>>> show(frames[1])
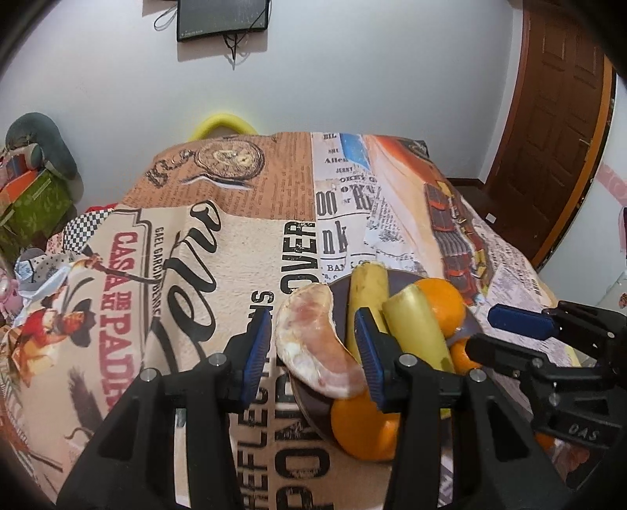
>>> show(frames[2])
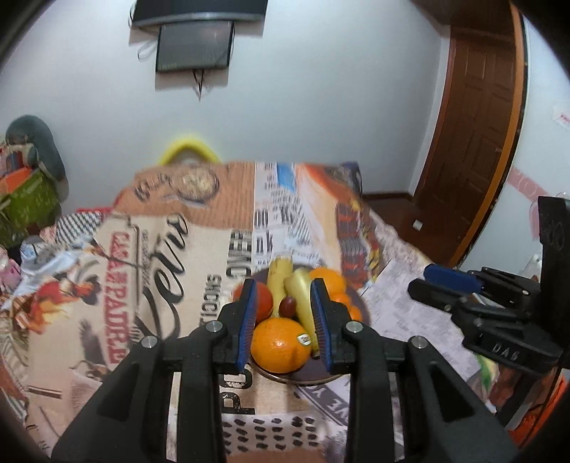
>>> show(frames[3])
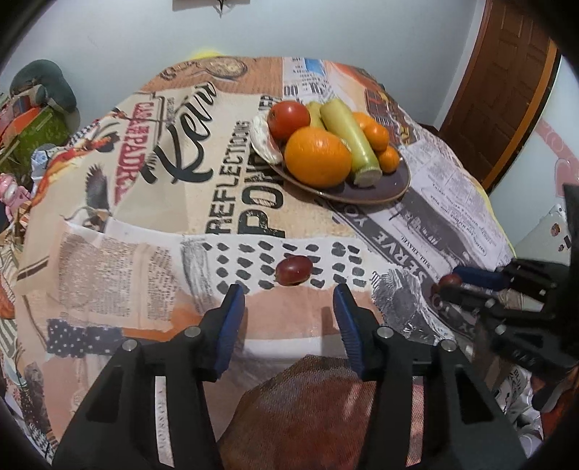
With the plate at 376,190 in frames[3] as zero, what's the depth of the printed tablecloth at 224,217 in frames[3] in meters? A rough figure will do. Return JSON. {"estimate_m": -0.04}
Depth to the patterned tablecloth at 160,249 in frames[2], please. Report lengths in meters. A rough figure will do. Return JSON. {"estimate_m": 0.31}
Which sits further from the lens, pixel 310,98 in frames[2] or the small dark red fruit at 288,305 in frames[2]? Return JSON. {"estimate": "pixel 310,98 in frames[2]"}
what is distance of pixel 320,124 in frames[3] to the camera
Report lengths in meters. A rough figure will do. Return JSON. {"estimate_m": 0.25}
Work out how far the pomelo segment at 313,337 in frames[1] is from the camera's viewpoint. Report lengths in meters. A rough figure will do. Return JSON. {"estimate_m": 0.16}
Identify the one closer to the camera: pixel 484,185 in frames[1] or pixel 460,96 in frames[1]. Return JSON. {"estimate": "pixel 460,96 in frames[1]"}
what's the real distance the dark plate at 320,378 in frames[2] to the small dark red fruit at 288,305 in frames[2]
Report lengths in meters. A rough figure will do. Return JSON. {"estimate_m": 0.10}
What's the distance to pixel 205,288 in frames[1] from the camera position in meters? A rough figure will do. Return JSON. {"estimate_m": 0.23}
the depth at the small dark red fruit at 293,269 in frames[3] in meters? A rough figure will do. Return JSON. {"estimate_m": 0.16}
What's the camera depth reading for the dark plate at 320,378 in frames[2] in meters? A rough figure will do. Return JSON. {"estimate_m": 0.20}
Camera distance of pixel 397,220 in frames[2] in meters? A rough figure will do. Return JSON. {"estimate_m": 1.74}
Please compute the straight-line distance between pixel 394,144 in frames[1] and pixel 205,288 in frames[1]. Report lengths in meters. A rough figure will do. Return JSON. {"estimate_m": 0.48}
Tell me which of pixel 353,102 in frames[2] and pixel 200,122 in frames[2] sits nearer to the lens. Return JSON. {"estimate": "pixel 200,122 in frames[2]"}
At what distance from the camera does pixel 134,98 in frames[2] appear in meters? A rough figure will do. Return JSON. {"estimate_m": 0.82}
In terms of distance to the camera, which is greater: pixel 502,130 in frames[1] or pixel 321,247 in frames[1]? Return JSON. {"estimate": "pixel 502,130 in frames[1]"}
